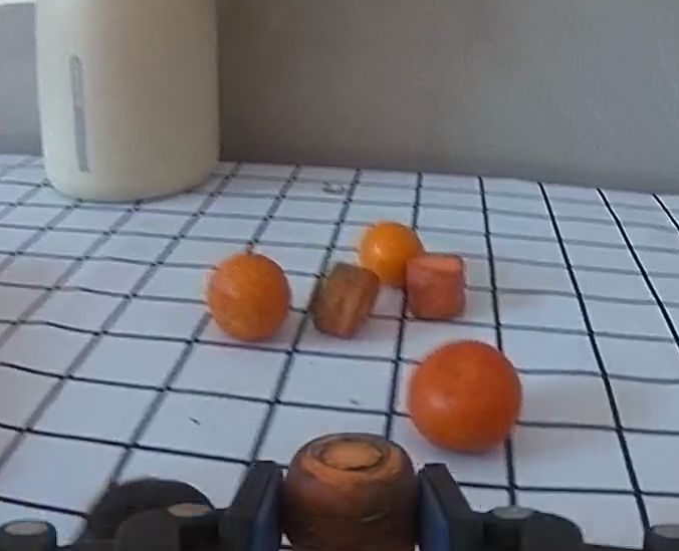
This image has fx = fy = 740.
Find out if the spot at pixel (x=611, y=48) is farther than 25 centimeters from the camera yes
Give the depth of the carrot stub near (x=350, y=513) relative to the camera. Give it in centimeters. No need to be exact. approx. 13 centimeters
Tell me: the spot at pixel (x=407, y=255) or the cream jug near (x=126, y=24), which is nearer the camera? the spot at pixel (x=407, y=255)
Camera-to-spot at pixel (x=245, y=448) range (centimeters)? No need to be exact. approx. 28 centimeters
I want to know how far the spot at pixel (x=611, y=48) is from the cream jug near (x=126, y=24). Give it in centimeters. No need to be exact. approx. 37 centimeters
So which is further, the spot at pixel (x=181, y=322) or the spot at pixel (x=438, y=71)? the spot at pixel (x=438, y=71)
Which sits in front relative to the camera, the spot at pixel (x=340, y=422) or the spot at pixel (x=158, y=301)? the spot at pixel (x=340, y=422)
